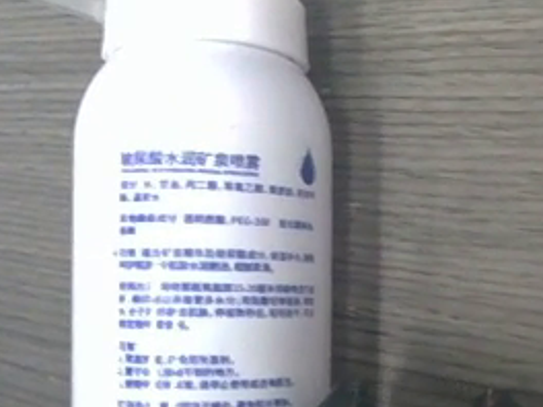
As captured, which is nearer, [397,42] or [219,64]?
[219,64]

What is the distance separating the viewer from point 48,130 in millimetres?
227

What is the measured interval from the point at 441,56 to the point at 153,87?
1.98 inches

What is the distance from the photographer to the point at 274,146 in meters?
0.14

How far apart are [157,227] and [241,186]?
0.56 inches

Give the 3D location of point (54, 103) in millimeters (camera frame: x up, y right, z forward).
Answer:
(23, -50, 227)

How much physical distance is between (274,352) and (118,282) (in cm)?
2.6

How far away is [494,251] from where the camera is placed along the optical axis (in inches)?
5.80

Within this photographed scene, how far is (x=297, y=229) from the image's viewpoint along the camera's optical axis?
0.480ft

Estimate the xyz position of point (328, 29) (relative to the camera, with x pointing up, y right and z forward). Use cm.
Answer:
(3.3, 1.2, 17.5)

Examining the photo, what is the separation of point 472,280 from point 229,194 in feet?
0.14

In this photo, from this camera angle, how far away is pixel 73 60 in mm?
224

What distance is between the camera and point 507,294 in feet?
0.48

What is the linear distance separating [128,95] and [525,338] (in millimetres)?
74

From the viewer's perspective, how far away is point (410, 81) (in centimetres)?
16.2

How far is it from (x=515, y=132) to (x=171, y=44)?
5.7 centimetres

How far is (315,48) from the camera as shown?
0.18 m

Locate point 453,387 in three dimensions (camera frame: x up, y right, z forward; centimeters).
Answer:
(-3.2, 3.2, 15.0)

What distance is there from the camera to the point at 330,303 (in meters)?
0.15
